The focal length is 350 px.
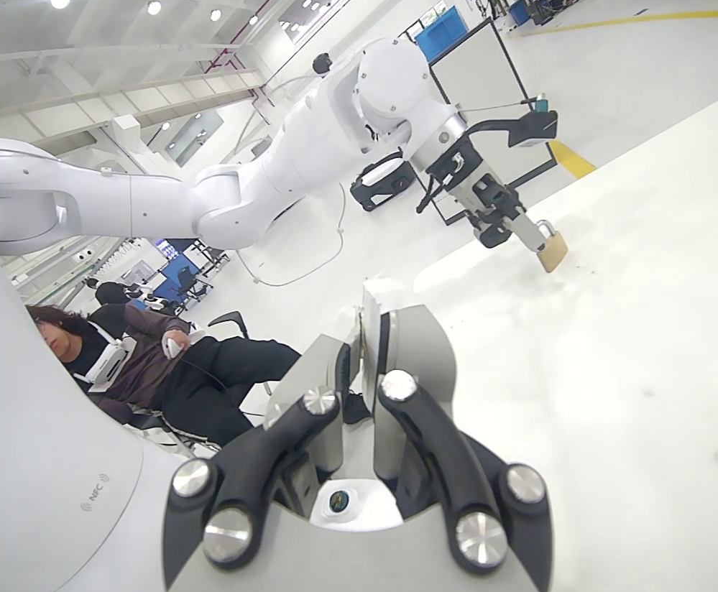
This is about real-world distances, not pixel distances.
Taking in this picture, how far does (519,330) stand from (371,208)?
3400 mm

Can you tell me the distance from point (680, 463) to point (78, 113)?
561.2 cm

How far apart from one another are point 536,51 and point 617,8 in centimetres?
89.2

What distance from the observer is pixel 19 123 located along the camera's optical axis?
3.321 m

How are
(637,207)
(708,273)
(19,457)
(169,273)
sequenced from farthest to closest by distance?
1. (169,273)
2. (637,207)
3. (708,273)
4. (19,457)

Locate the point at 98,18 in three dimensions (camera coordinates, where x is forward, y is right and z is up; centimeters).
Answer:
(346.1, -289.4, 311.9)

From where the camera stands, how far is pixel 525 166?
87.61 inches

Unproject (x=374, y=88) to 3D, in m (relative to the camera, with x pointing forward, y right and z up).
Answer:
(0.338, 0.017, 0.206)

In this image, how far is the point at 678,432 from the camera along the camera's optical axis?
24.1 cm

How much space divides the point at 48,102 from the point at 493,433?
5.550 meters

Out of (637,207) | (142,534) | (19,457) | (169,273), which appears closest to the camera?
(19,457)

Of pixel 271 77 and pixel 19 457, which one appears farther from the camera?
pixel 271 77

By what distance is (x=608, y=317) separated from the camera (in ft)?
1.153

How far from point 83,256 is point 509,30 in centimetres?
712.7

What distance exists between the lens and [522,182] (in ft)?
7.520

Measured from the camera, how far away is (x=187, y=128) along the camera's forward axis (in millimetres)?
5097

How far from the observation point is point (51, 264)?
3.790 meters

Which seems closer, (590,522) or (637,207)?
(590,522)

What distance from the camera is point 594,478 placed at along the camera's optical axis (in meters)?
0.255

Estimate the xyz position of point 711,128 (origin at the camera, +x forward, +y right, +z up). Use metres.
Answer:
(0.446, 0.479, 0.228)

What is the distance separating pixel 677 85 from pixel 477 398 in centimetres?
277.4

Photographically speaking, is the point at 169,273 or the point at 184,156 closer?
the point at 169,273

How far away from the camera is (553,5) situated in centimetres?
487.0
